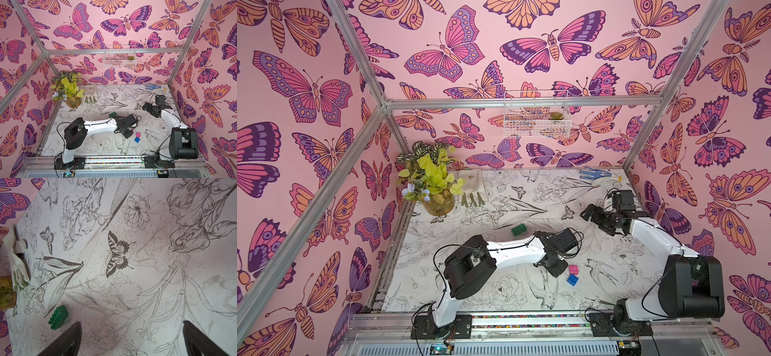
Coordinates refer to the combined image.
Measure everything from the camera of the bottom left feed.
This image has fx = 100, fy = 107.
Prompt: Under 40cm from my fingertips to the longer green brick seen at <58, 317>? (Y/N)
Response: Y

